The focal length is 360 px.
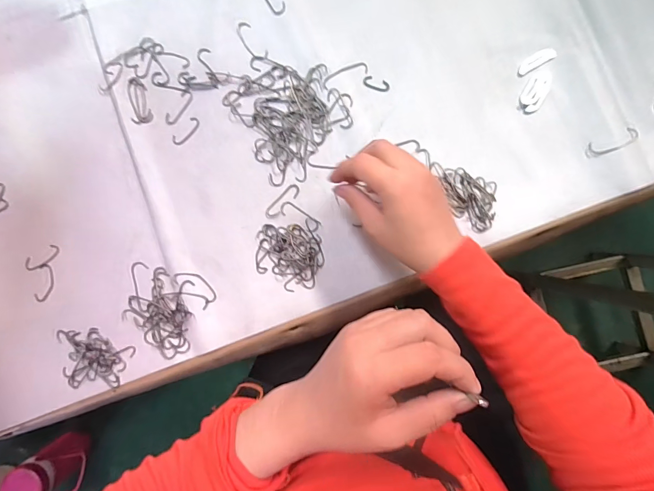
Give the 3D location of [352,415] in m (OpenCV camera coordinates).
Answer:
(0.015, 0.097, 0.214)

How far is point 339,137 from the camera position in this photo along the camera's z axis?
0.37 m

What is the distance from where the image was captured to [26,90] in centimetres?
37.6

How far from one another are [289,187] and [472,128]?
0.20m

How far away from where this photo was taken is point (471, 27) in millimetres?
370

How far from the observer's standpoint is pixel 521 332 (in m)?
0.27

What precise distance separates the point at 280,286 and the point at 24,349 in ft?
0.90

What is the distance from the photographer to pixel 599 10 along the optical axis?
0.37 m

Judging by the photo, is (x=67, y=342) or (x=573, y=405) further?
(x=67, y=342)

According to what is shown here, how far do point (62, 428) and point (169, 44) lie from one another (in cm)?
129.5

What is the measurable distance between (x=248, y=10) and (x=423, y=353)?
0.38 meters

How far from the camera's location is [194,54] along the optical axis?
37.6 cm

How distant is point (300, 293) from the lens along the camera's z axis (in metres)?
0.37

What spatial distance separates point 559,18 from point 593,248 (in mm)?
1004

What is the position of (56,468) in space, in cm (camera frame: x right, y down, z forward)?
(-72.8, 59.5, 99.6)

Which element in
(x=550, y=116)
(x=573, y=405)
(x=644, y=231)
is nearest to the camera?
(x=573, y=405)

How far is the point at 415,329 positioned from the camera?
22.0 centimetres

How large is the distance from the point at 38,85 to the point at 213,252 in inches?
10.36

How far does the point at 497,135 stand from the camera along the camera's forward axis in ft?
1.22

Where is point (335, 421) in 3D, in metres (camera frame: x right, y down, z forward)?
(0.005, 0.106, 0.224)

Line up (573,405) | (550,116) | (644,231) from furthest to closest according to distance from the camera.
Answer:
(644,231), (550,116), (573,405)

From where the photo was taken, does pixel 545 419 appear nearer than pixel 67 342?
Yes
